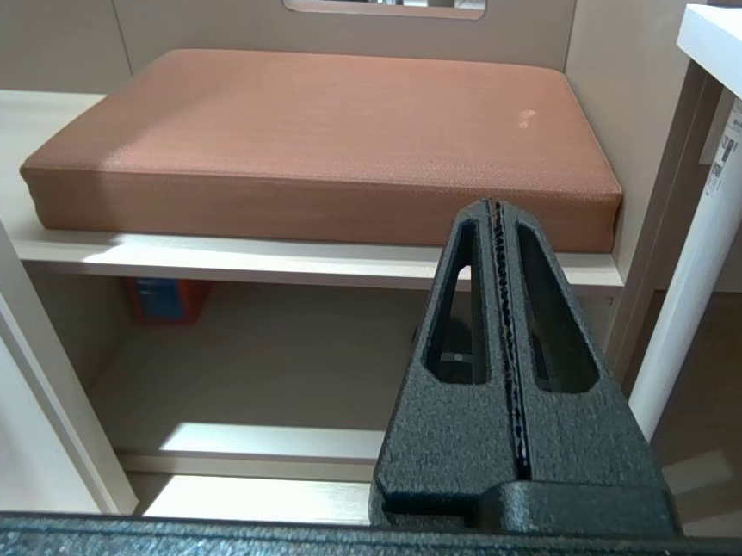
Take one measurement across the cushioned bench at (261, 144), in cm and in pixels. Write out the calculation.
Physical size ≈ 64.4 cm
Edges: (53, 135), (607, 161)
Apparent size = sqrt((607 - 53)^2 + (161 - 135)^2) = 555 px
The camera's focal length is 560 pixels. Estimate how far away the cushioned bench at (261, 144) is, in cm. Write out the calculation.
Depth = focal length * physical size / apparent size = 560 * 64.4 / 555 = 65.0 cm
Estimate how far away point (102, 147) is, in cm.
61.5
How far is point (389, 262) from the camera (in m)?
0.624
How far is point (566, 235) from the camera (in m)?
0.637
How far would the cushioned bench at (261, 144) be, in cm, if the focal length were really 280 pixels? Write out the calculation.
Depth = focal length * physical size / apparent size = 280 * 64.4 / 555 = 32.5 cm
